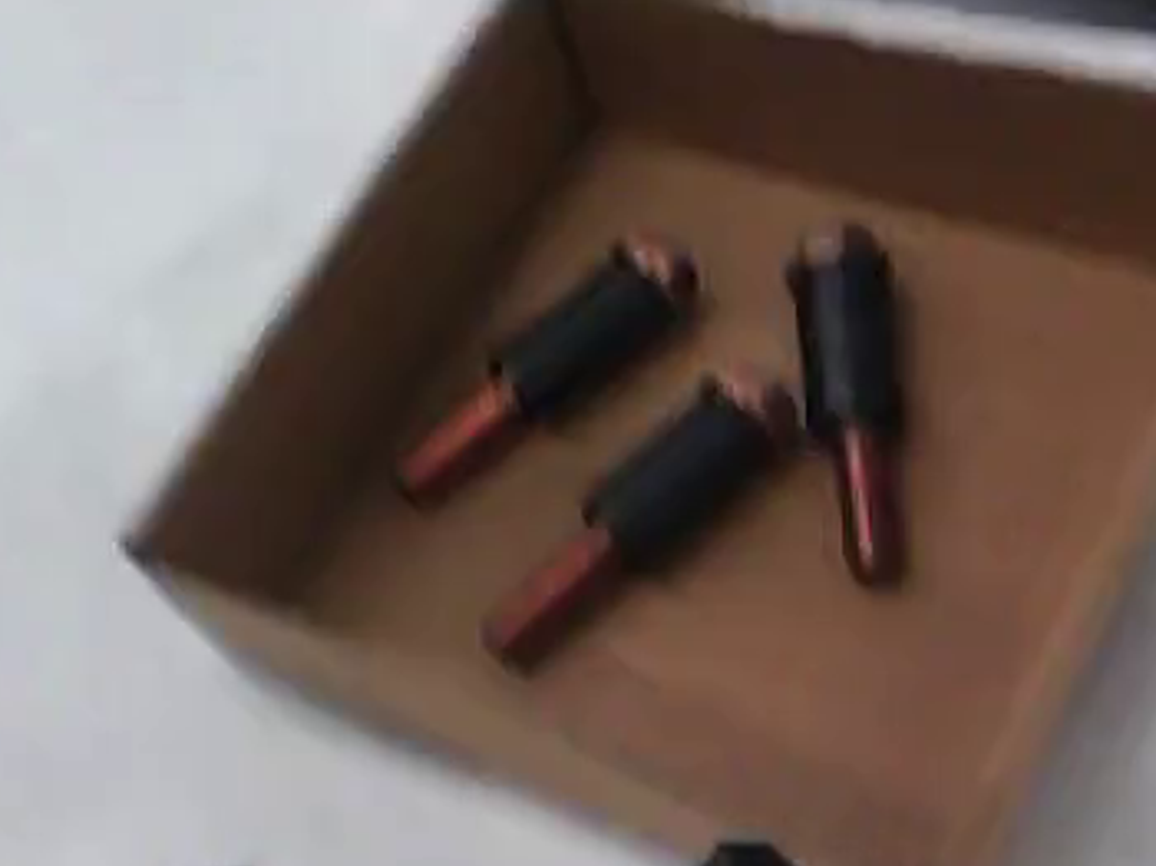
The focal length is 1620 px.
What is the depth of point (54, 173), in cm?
54.0
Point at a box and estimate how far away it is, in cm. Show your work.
Pixel: (351, 295)
Endpoints: (525, 792), (865, 35)
Span in the image = sqrt((865 - 525)**2 + (792 - 35)**2) = 830 px
True span ~ 18.2 cm
Depth = focal length * true span / span in the image = 1620 * 18.2 / 830 = 35.5 cm
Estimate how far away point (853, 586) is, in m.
0.34
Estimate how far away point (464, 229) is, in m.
0.41
